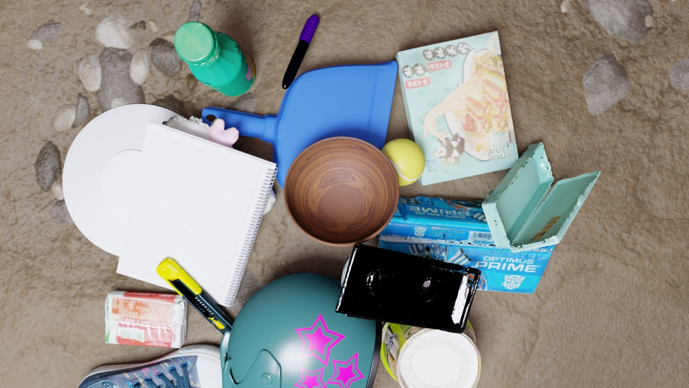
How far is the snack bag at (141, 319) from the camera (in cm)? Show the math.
Edges: (104, 316), (186, 322)
Actual size ≈ 12.3 cm
Size in the image = √((186 − 104)² + (322 − 316)²) = 82 px
Focal length ≈ 490 px
Depth = focal length × actual size / size in the image = 490 × 12.3 / 82 = 73.5 cm
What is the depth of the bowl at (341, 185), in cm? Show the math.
Edges: (283, 192), (399, 192)
Actual size ≈ 15.4 cm
Size in the image = 399 − 283 = 116 px
Depth = focal length × actual size / size in the image = 490 × 15.4 / 116 = 65.1 cm
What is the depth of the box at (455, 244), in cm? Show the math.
Edges: (396, 211), (543, 273)
Actual size ≈ 23.3 cm
Size in the image = √((543 − 396)² + (273 − 211)²) = 160 px
Depth = focal length × actual size / size in the image = 490 × 23.3 / 160 = 71.4 cm
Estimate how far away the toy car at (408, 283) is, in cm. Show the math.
Edges: (341, 275), (472, 303)
Actual size ≈ 17.6 cm
Size in the image = √((472 − 341)² + (303 − 275)²) = 134 px
Depth = focal length × actual size / size in the image = 490 × 17.6 / 134 = 64.4 cm
